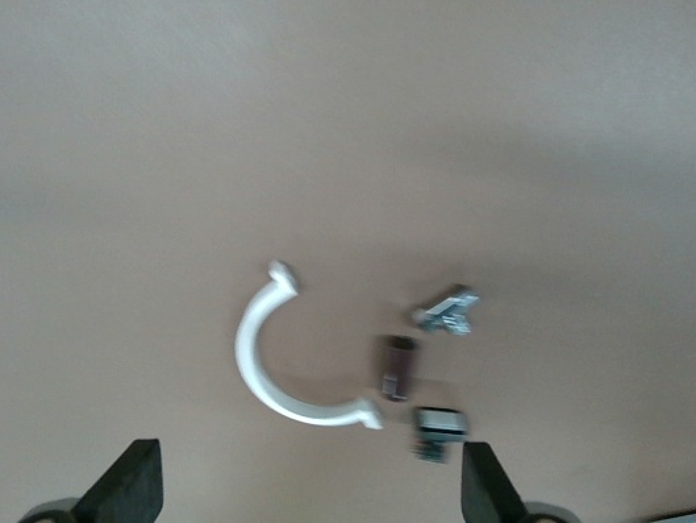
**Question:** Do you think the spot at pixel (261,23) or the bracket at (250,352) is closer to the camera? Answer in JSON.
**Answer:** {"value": "spot at pixel (261,23)"}

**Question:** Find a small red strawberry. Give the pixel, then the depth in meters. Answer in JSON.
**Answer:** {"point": null, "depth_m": null}

